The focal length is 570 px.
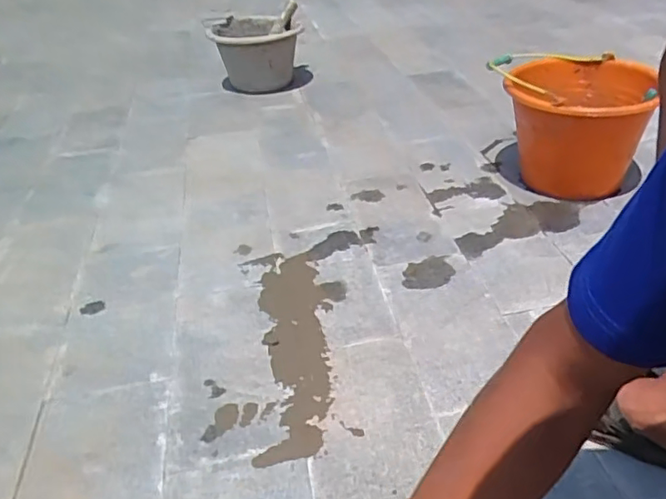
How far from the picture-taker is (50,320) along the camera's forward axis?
0.877 meters

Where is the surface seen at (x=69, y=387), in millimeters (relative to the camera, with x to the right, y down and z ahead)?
(-332, 175, 752)

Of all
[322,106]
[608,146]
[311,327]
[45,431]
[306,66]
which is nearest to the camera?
[45,431]

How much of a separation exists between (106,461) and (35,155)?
1000 mm

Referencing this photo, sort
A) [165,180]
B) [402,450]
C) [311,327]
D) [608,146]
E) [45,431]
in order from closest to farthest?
[402,450] → [45,431] → [311,327] → [608,146] → [165,180]

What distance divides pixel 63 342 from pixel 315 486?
43.4 cm

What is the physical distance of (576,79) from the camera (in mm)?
1104

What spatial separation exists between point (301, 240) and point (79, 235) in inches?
15.70

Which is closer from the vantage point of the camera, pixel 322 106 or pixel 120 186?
pixel 120 186

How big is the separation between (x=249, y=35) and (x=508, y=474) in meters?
1.507

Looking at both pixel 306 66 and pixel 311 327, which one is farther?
pixel 306 66

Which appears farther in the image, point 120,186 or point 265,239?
point 120,186

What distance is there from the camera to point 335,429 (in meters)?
0.658

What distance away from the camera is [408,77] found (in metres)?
1.667

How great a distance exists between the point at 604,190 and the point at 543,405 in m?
0.859

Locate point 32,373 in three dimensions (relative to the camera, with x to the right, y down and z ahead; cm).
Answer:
(-39.3, 16.2, 78.1)

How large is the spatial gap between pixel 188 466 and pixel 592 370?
1.538 ft

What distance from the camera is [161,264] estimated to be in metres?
0.965

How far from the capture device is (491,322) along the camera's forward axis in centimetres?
77.8

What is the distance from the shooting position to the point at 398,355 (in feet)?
2.446

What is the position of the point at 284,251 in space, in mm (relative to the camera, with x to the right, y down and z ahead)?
(-81, 3, 969)

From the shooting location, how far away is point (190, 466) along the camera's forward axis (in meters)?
0.638

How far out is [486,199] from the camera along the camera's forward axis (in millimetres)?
1069
